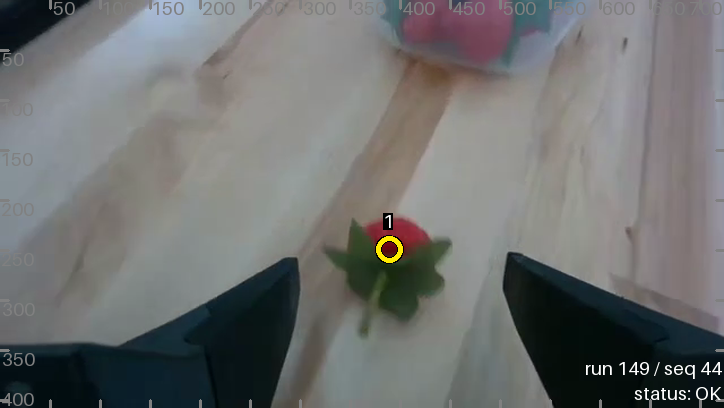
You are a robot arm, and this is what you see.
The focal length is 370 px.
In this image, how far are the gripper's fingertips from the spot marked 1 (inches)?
0.7 inches
